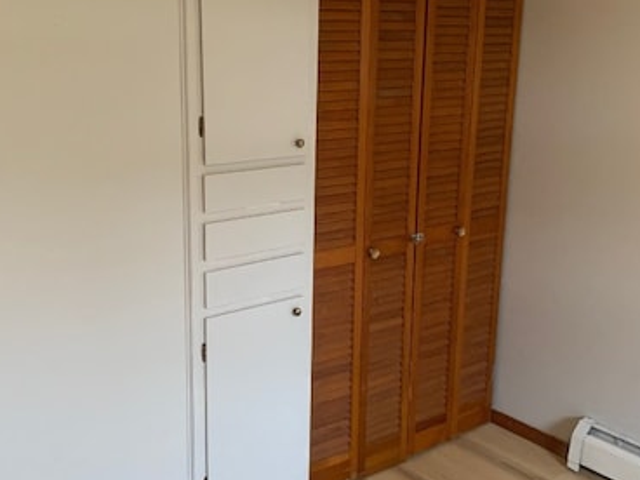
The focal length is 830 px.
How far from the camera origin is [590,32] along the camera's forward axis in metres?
2.81

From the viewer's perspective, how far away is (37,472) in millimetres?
2117

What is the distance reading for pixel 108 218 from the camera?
2094mm

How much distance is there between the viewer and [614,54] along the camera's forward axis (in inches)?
108

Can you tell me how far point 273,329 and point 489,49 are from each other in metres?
1.25

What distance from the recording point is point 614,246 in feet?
9.32

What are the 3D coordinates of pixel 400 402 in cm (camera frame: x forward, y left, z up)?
(301, -29, -59)

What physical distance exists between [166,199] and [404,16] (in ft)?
3.27

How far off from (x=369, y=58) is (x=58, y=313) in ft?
3.93

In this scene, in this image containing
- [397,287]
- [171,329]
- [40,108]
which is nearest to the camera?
[40,108]

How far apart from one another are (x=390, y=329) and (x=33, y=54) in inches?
60.5

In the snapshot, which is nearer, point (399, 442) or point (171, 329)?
point (171, 329)

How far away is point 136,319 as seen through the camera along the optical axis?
2207mm

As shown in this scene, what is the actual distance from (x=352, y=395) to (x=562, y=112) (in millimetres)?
1231

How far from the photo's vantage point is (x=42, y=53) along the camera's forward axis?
6.25 ft

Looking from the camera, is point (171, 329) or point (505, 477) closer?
point (171, 329)

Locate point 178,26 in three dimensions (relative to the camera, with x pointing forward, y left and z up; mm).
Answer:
(2113, 360, 541)

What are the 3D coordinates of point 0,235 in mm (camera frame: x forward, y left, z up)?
(1930, 739, 10)

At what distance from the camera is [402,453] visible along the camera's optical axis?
3.07m

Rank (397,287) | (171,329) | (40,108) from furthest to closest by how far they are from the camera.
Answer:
(397,287)
(171,329)
(40,108)

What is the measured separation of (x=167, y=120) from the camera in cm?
214

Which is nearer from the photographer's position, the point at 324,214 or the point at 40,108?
the point at 40,108

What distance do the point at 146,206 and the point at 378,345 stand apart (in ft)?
3.51
